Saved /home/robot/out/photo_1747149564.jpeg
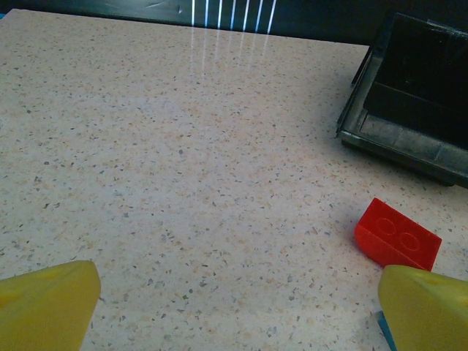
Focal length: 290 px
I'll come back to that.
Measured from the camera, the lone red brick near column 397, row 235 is 18.2 centimeters away.
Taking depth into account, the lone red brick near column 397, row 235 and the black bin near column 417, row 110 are 20.2 centimeters apart.
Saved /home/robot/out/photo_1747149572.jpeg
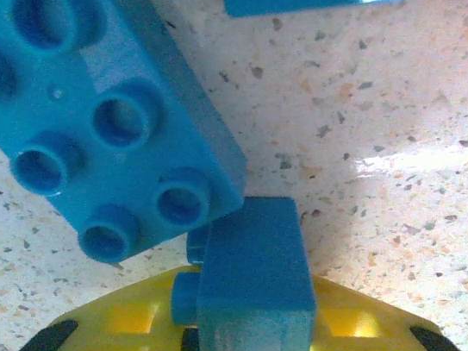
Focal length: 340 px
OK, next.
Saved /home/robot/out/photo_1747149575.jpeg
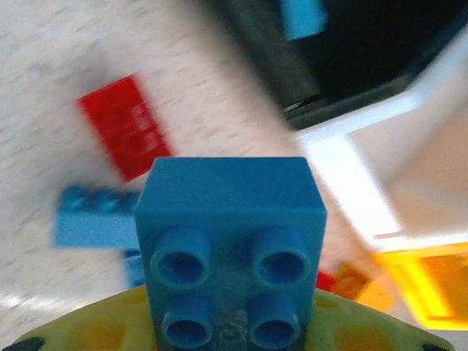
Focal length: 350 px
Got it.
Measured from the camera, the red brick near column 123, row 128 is 17.4 centimeters away.
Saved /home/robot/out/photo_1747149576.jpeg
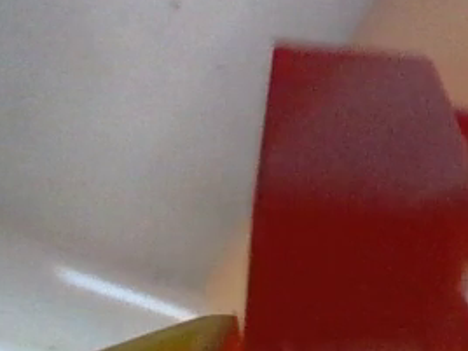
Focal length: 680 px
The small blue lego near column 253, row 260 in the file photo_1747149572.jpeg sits 6.5 centimeters from the camera.
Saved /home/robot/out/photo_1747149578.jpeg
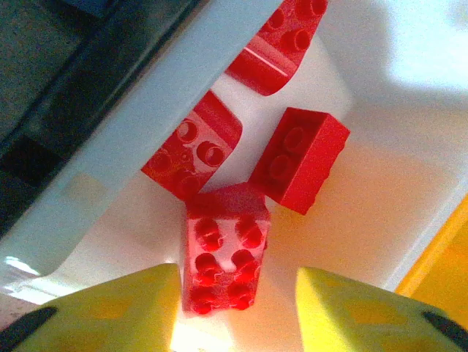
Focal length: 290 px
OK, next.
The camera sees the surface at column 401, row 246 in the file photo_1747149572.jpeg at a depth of 8.5 centimeters.
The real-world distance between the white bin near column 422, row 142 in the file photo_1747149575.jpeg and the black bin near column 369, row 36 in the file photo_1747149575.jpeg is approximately 12.0 centimeters.
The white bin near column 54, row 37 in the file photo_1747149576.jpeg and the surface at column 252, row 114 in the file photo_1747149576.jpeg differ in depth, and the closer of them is the white bin near column 54, row 37 in the file photo_1747149576.jpeg.
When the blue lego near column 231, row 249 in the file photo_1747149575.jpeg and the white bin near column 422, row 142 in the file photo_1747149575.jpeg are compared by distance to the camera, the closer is the blue lego.
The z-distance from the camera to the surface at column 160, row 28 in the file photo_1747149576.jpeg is 16.2 centimeters.
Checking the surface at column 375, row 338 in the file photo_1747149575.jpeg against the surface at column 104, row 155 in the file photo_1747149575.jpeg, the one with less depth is the surface at column 375, row 338 in the file photo_1747149575.jpeg.
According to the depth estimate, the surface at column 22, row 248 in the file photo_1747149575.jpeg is 18.8 centimeters from the camera.
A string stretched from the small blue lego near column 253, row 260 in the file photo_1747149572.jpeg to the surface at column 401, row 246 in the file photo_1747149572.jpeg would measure 4.4 centimeters.
